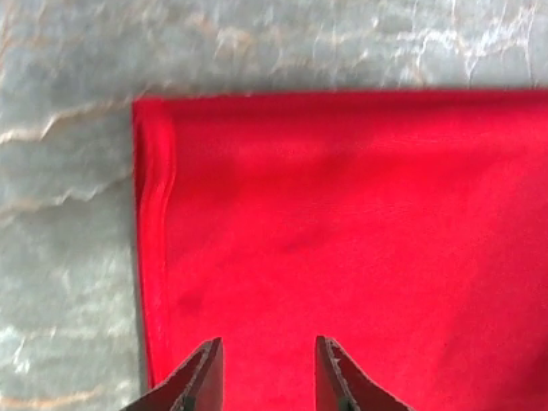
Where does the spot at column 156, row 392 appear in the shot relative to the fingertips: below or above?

below

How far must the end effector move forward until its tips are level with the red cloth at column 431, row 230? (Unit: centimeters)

7.9

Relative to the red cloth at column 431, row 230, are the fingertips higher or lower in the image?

lower

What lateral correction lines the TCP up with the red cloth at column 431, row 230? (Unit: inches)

right 2.7

